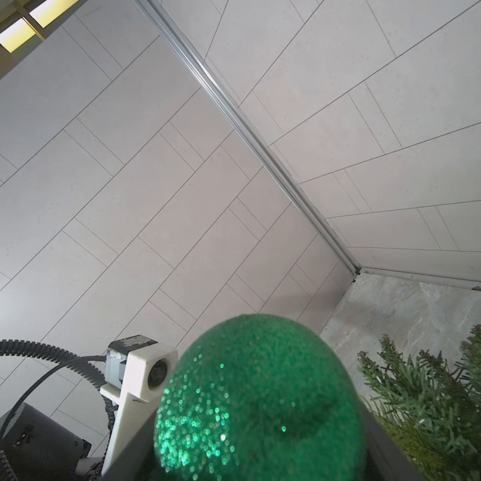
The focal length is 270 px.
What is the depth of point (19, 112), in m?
0.569
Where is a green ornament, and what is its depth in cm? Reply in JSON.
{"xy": [259, 415], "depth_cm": 6.4}
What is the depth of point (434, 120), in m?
0.402
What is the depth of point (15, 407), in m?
0.237
